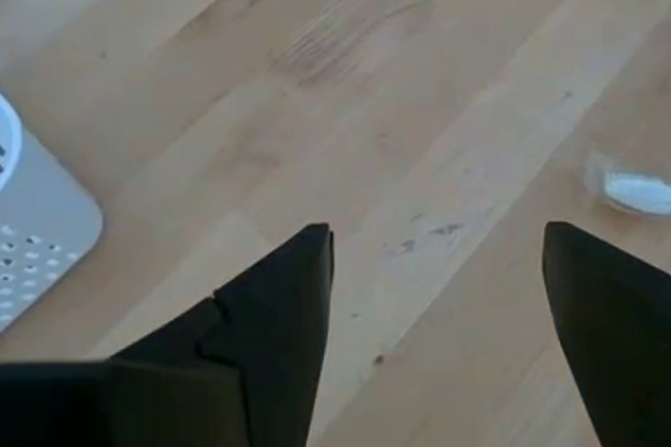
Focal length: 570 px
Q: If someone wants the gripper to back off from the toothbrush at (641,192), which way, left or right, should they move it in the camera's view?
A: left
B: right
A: A: left
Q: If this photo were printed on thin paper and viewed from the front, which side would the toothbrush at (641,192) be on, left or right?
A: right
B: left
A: A: right
